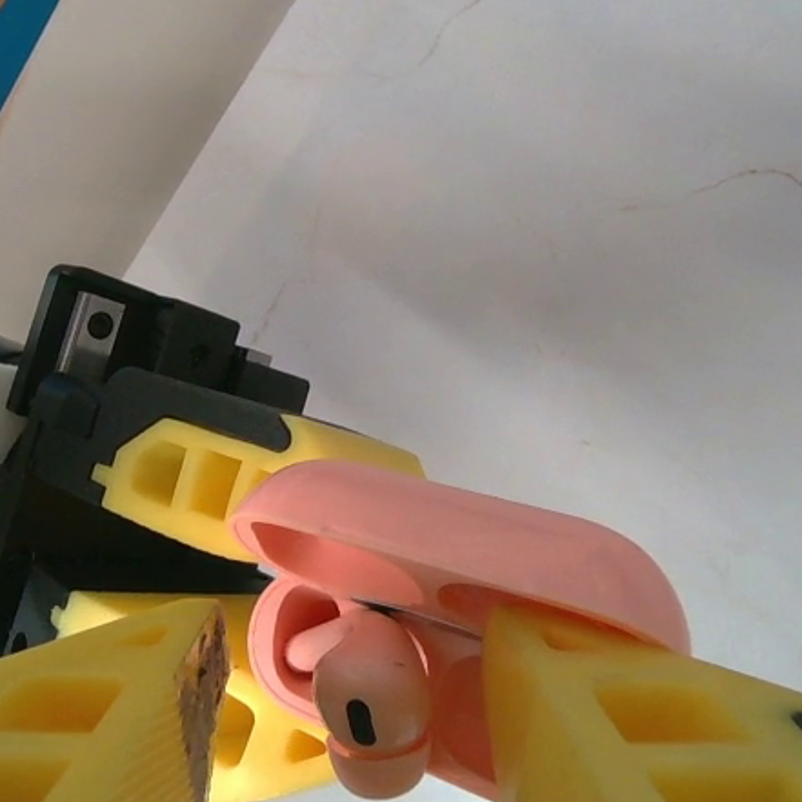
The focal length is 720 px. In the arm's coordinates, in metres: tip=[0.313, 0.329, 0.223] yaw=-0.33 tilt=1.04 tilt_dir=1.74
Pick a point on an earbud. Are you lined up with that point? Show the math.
Earbud: pixel (371, 686)
Spot straight below the gripper: (355, 633)
Error right in the image ≈ 0.005 m
Error up in the image ≈ -0.007 m
Image right, in the arm's axes = (cos(yaw), sin(yaw)) = (cos(-0.33), sin(-0.33)) = (0.946, -0.324)
Image up, in the arm's axes = (-sin(yaw), cos(yaw)) = (0.324, 0.946)
Move = error right · image right + error up · image up = 0.005 · (0.946, -0.324) + (-0.007) · (0.324, 0.946) = (0.002, -0.008) m
Target = tip + move = (0.313, 0.329) + (0.002, -0.008) = (0.315, 0.321) m
Length of the move = √(0.002² + (-0.008)²) = 0.008 m
Lined up (within 0.02 m)? 0.008 < 0.02, so yes
